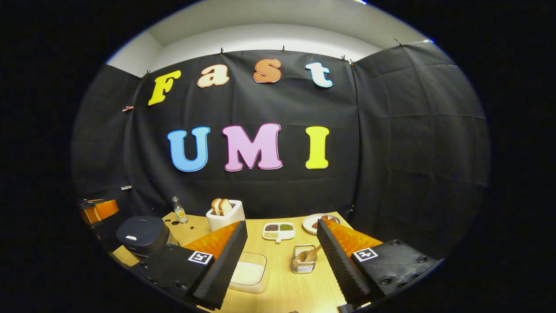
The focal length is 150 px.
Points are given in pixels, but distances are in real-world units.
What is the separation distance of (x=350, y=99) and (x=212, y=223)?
4.312 feet

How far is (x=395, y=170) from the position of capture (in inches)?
27.34

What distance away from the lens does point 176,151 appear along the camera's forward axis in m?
0.789

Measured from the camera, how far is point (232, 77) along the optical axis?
81.1 centimetres

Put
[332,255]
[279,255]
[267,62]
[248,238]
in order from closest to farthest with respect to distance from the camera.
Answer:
[332,255] → [279,255] → [248,238] → [267,62]

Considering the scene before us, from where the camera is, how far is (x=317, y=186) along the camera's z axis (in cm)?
94.3

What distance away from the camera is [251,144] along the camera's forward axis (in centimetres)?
86.2

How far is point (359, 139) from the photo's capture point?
99.5 centimetres

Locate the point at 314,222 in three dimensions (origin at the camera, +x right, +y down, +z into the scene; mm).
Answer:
(193, 404, 673)

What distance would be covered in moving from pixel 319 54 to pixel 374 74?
1.698ft

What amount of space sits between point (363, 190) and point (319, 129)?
0.628 meters

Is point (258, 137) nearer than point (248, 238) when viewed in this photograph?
No

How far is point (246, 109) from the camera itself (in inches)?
33.27

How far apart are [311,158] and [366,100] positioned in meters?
0.737

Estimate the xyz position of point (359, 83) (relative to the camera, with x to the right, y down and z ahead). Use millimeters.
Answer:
(719, -742, 958)

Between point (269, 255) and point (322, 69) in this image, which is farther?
point (322, 69)

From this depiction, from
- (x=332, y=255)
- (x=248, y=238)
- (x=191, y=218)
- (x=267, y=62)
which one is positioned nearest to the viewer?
(x=332, y=255)

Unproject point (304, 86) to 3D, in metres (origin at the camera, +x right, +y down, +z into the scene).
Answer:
(0.191, -0.569, 0.905)

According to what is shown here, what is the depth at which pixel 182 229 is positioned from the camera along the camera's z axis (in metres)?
0.599

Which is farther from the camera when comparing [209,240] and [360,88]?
[360,88]

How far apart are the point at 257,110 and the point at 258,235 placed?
0.815m

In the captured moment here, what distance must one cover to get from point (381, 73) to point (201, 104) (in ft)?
4.536

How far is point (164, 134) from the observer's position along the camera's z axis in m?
0.757
